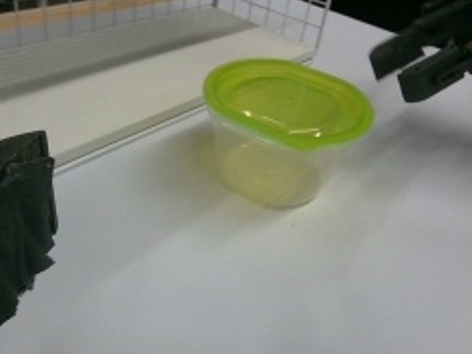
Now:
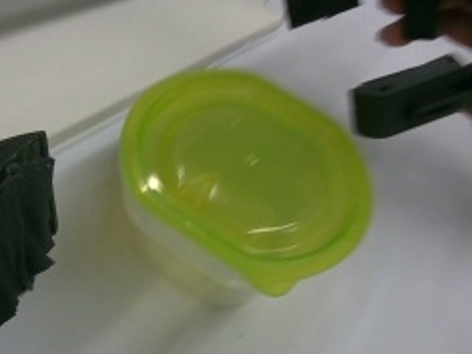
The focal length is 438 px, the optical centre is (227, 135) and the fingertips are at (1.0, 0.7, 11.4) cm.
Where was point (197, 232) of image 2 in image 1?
[258, 127]
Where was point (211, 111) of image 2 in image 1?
[259, 80]
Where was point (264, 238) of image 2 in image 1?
[301, 135]
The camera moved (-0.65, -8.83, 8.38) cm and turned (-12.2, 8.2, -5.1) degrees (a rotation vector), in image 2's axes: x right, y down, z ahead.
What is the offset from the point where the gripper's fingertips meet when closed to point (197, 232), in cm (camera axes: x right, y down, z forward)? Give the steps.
In image 1: (258, 127)
Lens distortion: small
With the camera's turn undone = (258, 127) rotated by (12.2, -8.2, 5.1) degrees = (200, 32)
Disparity in y = 32 − 232 = -200 px
Pixels from centre = 32 − 135 = -103 px
Depth = (focal length × move down − pixels from centre × move ahead) / disparity = (438 × (-8.83) − (-103) × 8.38) / (-200) = (-3867.54 − (-863.14)) / (-200) = -3004.4 / (-200) = 15.0 cm
Right of the camera = (x − centre x) × depth / focal length = (197 − 227) × 15.0 / 438 = -1.0 cm
Down from the camera = (y − centre y) × depth / focal length = (232 − 135) × 15.0 / 438 = 3.3 cm
Offset = (right, down, depth) − fingertips = (-1.0, 3.3, 15.0) − (1.0, 0.7, 11.4) = (-2.0, 2.6, 3.6) cm
Between the fingers? no
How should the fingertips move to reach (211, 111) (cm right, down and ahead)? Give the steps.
In image 1: (259, 80)
Lens distortion: small
With the camera's turn undone = (259, 80) rotated by (12.2, -8.2, 5.1) degrees = (205, -18)
Disparity in y = -18 − 111 = -129 px
Pixels from centre = -18 − 135 = -153 px
Depth = (focal length × move down − pixels from centre × move ahead) / disparity = (438 × (-8.83) − (-153) × 8.38) / (-129) = (-3867.54 − (-1282.14)) / (-129) = -2585.4 / (-129) = 20.0 cm
Right of the camera = (x − centre x) × depth / focal length = (211 − 227) × 20.0 / 438 = -0.7 cm
Down from the camera = (y − centre y) × depth / focal length = (111 − 135) × 20.0 / 438 = -1.1 cm
Offset = (right, down, depth) − fingertips = (-0.7, -1.1, 20.0) − (1.0, 0.7, 11.4) = (-1.7, -1.8, 8.6) cm
Between the fingers? no
